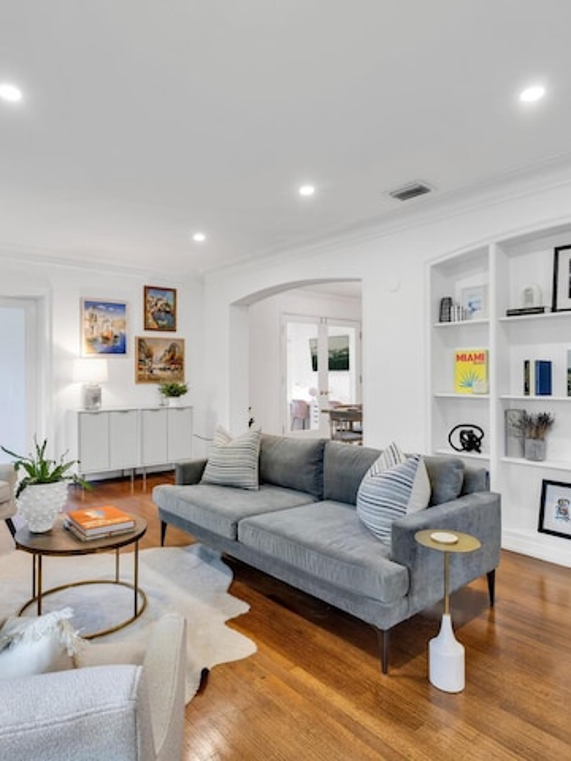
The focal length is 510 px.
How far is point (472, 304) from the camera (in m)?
4.102
